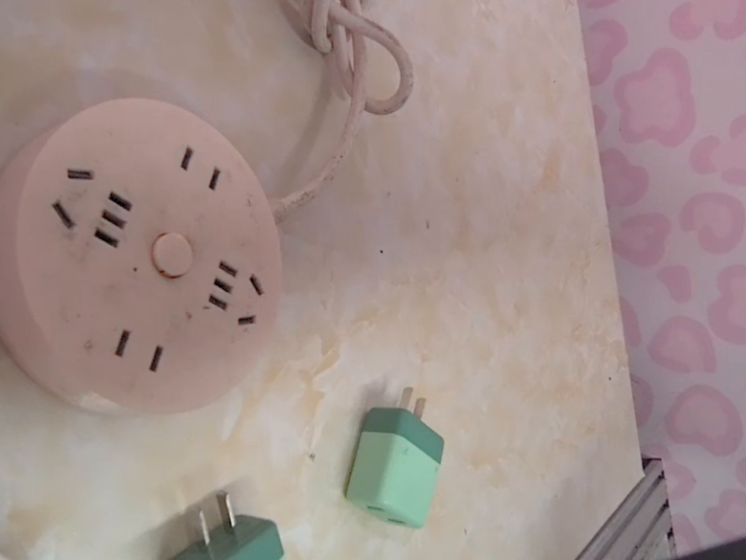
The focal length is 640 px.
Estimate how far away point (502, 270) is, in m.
0.450
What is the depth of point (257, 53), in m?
0.293
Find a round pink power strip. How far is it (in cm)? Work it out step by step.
Position in the image: (130, 237)
Opposite edges: (131, 99), (131, 412)
Span in the image = 412 - 99 = 313 px
Physical span ≈ 9.5 cm
Depth = focal length * physical span / span in the image = 640 * 9.5 / 313 = 19.4 cm
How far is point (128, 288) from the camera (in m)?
0.204
